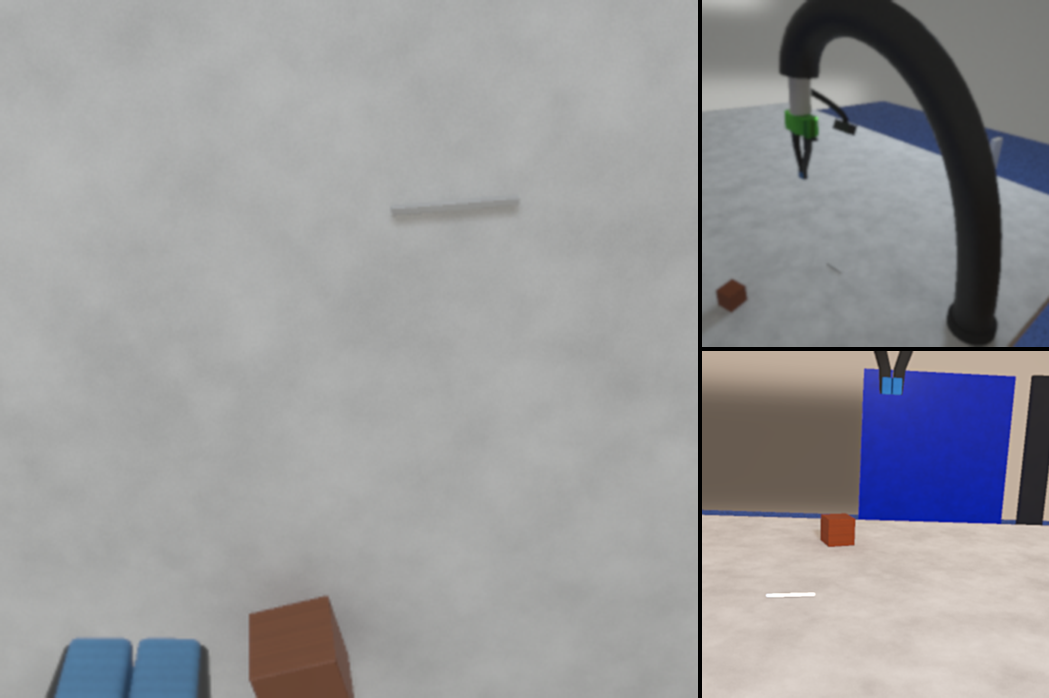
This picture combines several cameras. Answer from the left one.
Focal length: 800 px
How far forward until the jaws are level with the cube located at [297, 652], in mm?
Looks like 166 mm.
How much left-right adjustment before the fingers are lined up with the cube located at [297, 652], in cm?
It comes to 3.5 cm to the right.
